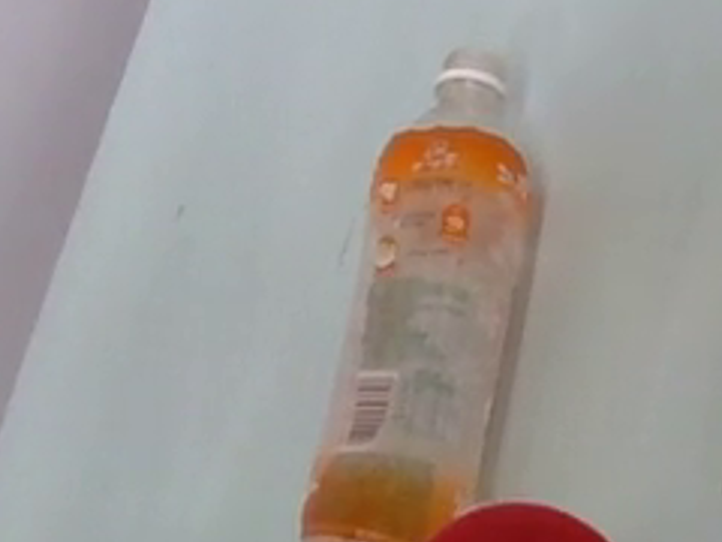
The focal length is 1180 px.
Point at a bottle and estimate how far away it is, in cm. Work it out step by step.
Position in the image: (449, 203)
Edge pixels: (359, 299), (509, 331)
Apparent size = sqrt((509 - 359)^2 + (331 - 299)^2) = 153 px
Actual size: about 6.0 cm
Depth = focal length * actual size / apparent size = 1180 * 6.0 / 153 = 46.3 cm
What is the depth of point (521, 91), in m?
0.522
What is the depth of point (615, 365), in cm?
45.4
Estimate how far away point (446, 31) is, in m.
0.563
